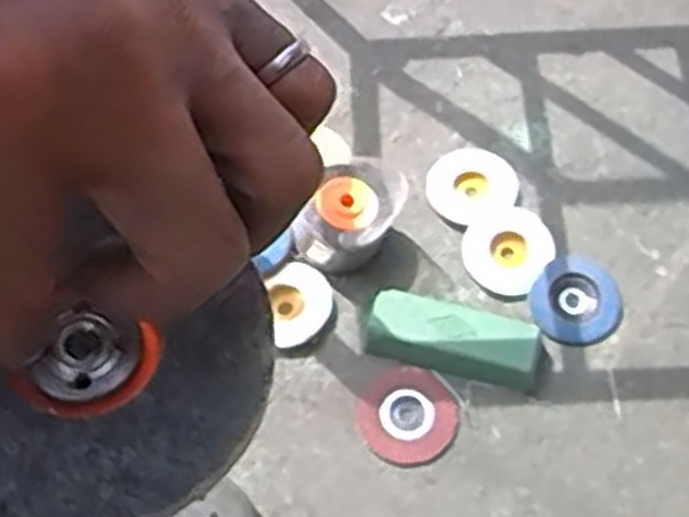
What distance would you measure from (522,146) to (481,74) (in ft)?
0.40

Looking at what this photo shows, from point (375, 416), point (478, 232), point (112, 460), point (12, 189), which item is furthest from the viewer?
point (478, 232)

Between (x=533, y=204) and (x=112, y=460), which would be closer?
(x=112, y=460)

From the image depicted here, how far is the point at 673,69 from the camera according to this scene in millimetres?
1109

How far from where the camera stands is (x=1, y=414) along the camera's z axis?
236 mm

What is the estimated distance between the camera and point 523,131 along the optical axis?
1096 millimetres

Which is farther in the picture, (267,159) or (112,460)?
(112,460)

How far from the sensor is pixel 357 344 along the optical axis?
0.98m

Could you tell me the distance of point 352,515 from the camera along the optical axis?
896mm

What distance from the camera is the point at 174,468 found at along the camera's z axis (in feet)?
0.77

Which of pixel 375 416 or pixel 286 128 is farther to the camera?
pixel 375 416

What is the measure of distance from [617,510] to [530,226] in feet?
1.01

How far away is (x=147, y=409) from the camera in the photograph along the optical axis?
241 millimetres

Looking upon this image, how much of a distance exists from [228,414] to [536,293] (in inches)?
30.44

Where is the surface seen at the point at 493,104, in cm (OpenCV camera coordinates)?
(17.6, -18.2, 112.3)

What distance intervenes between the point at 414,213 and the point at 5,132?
2.876 feet

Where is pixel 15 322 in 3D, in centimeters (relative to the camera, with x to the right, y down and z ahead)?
(-7.2, 1.4, 21.2)

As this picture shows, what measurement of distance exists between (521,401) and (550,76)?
0.41m

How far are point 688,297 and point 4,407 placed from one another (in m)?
0.85

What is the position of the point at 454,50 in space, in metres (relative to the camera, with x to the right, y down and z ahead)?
(0.137, -0.260, 1.186)

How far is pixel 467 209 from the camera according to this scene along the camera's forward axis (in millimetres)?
1042

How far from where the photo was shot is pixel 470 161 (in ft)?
3.52

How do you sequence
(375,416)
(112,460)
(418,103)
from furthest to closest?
(418,103)
(375,416)
(112,460)
